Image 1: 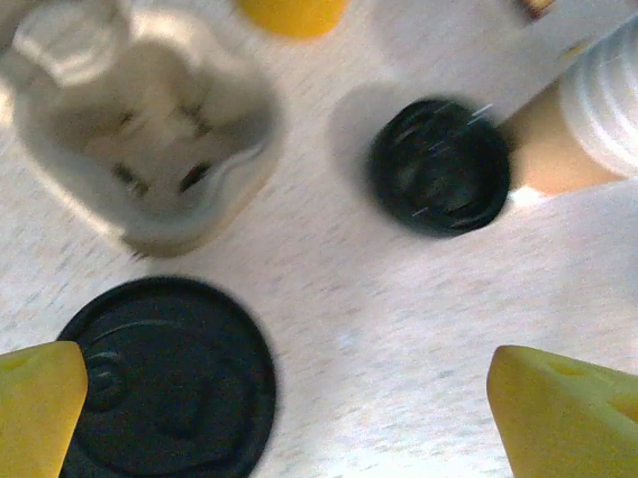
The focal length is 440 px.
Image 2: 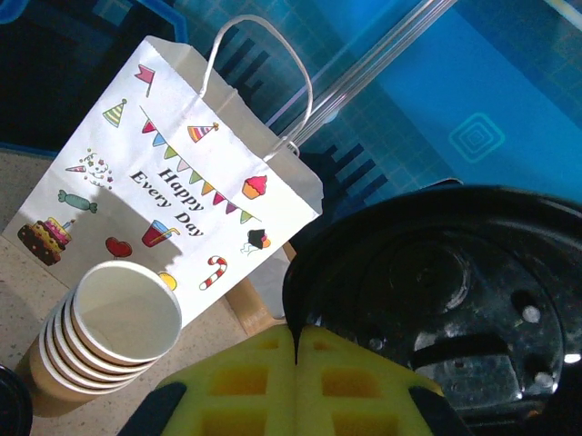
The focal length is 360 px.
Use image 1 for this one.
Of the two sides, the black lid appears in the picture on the right.
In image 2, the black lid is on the left.
